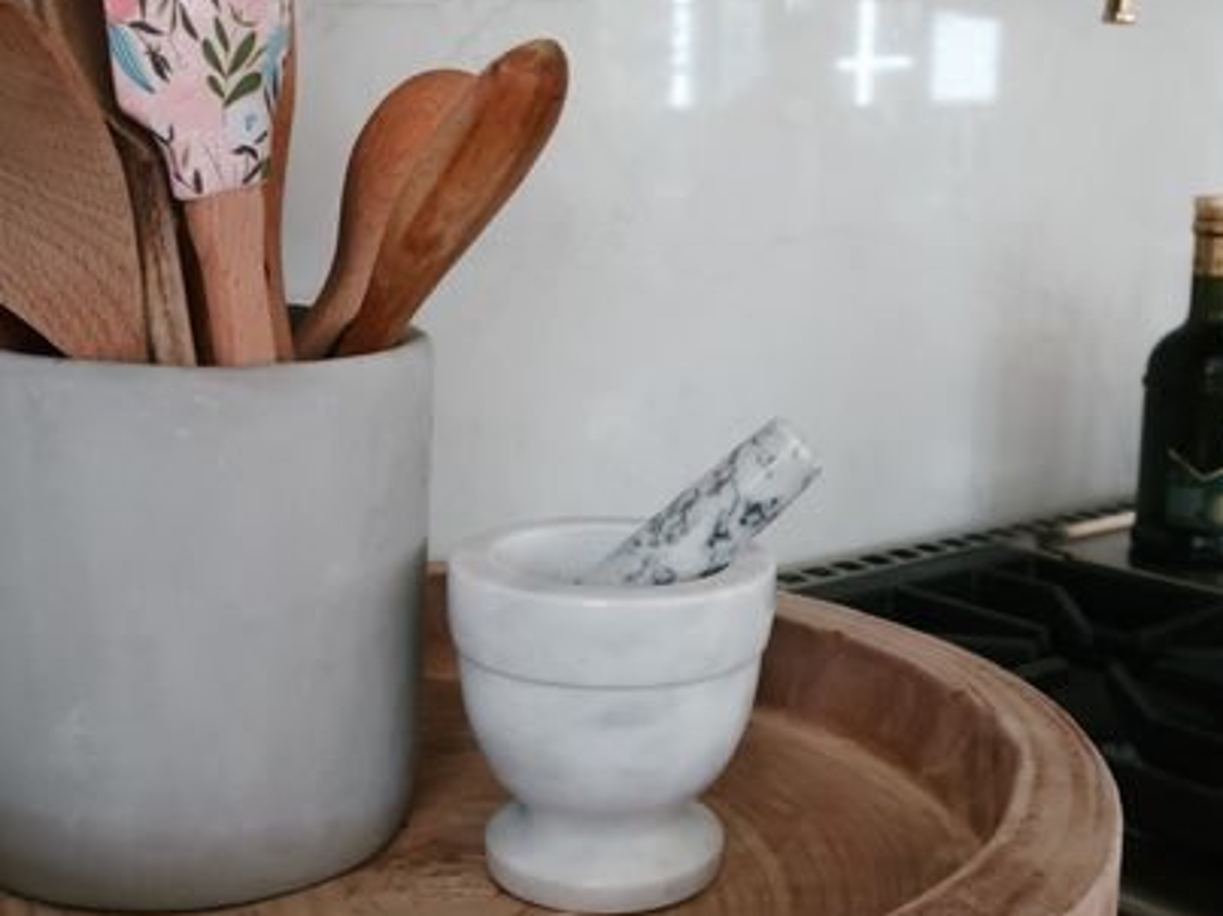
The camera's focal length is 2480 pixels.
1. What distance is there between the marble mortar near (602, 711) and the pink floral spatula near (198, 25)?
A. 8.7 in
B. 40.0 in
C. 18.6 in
A
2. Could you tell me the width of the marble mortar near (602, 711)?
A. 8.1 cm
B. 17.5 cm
A
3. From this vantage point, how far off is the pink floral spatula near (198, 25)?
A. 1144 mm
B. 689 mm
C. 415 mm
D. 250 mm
B
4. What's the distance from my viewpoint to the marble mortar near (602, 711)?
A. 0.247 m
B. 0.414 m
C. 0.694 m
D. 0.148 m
C
